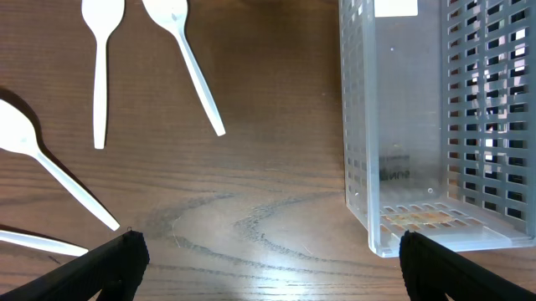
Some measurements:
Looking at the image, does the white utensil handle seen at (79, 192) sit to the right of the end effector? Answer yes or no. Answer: No.
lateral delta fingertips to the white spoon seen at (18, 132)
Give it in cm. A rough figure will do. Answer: 23 left
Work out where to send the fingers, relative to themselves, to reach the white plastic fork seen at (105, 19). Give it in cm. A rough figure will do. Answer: 16 left, 7 up and 21 forward
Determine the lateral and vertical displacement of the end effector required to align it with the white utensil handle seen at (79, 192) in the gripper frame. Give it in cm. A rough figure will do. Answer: 19 left and 8 down
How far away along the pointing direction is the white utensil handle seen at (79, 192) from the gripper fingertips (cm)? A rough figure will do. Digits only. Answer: 15
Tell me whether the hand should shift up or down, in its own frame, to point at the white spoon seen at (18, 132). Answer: down
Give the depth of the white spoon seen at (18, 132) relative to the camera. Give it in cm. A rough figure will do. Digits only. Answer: 25
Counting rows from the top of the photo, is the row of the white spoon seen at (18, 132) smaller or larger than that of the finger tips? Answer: Smaller.
